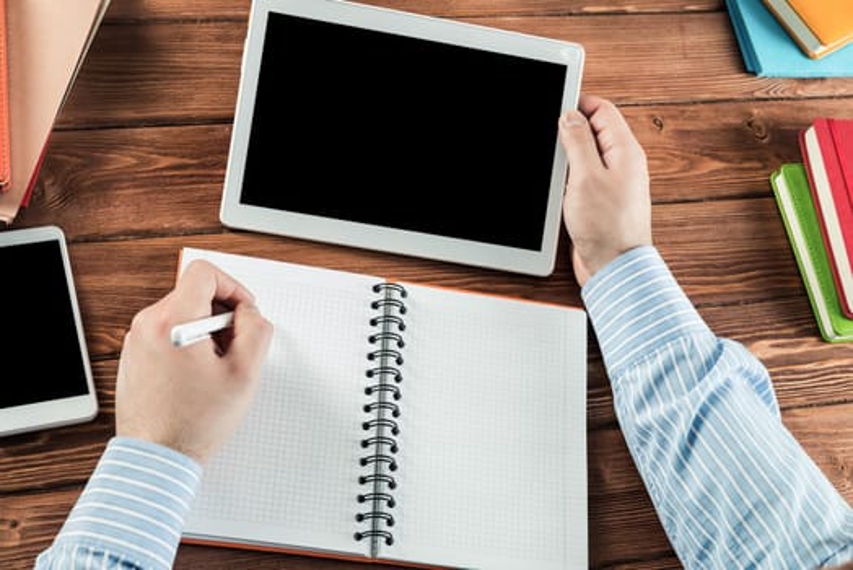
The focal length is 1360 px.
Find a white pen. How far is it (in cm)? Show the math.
Position in the image: (201, 328)
Edge pixels: (173, 339), (233, 316)
Apparent span = sqrt((233 - 173)**2 + (339 - 316)**2) = 64 px
Actual span ~ 4.1 cm
Distance = focal length * actual span / apparent span = 1360 * 4.1 / 64 = 87.1 cm
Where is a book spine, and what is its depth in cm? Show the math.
Position in the image: (381, 417)
Edge pixels: (371, 554), (391, 284)
Apparent span = sqrt((391 - 371)**2 + (554 - 284)**2) = 271 px
Actual span ~ 19.2 cm
Distance = focal length * actual span / apparent span = 1360 * 19.2 / 271 = 96.4 cm
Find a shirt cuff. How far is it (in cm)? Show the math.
Position in the image: (638, 308)
Edge pixels: (630, 365), (645, 246)
Apparent span = sqrt((645 - 630)**2 + (365 - 246)**2) = 120 px
Actual span ~ 8.8 cm
Distance = focal length * actual span / apparent span = 1360 * 8.8 / 120 = 99.7 cm
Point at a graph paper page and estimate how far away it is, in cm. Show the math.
Position in the image: (293, 416)
Edge pixels: (280, 546), (313, 269)
Apparent span = sqrt((313 - 280)**2 + (546 - 269)**2) = 279 px
Actual span ~ 19.4 cm
Distance = focal length * actual span / apparent span = 1360 * 19.4 / 279 = 94.6 cm
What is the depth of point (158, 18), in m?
1.03
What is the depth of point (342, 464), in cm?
94.4
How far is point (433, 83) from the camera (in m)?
1.02
